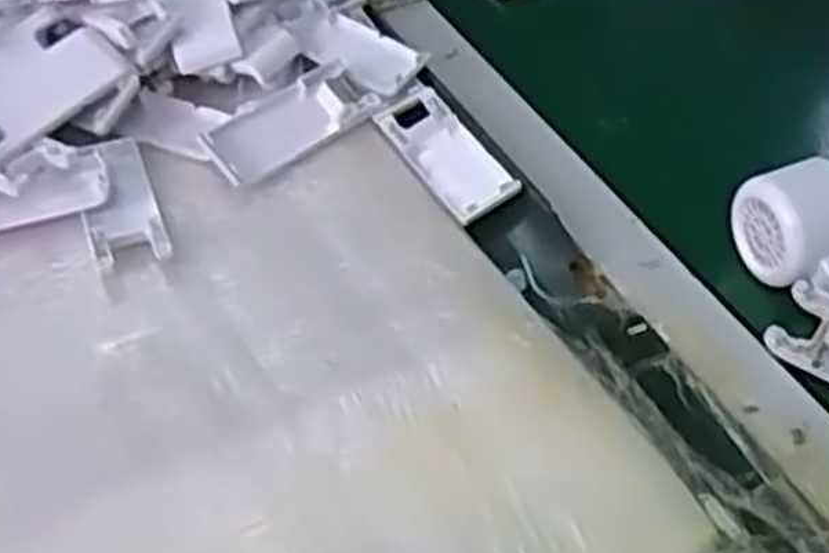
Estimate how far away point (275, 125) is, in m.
0.610
